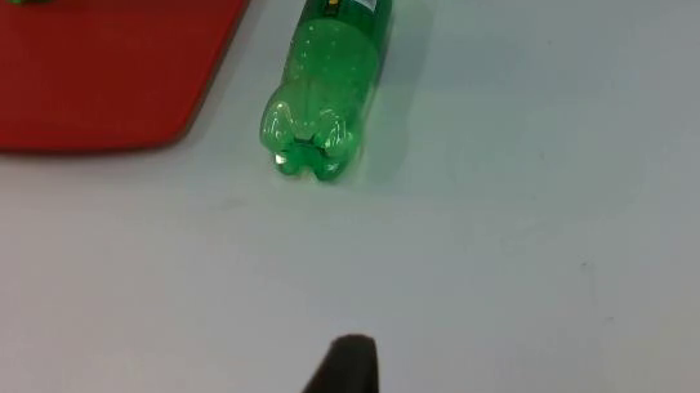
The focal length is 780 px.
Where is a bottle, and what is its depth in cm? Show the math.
Location: (313, 114)
Edges: (293, 39), (381, 61)
Apparent size = sqrt((381 - 293)^2 + (61 - 39)^2) = 91 px
True size: about 6.1 cm
Depth = focal length * true size / apparent size = 780 * 6.1 / 91 = 52.3 cm
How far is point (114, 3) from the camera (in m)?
0.634
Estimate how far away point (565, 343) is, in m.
0.429
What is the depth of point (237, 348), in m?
0.434
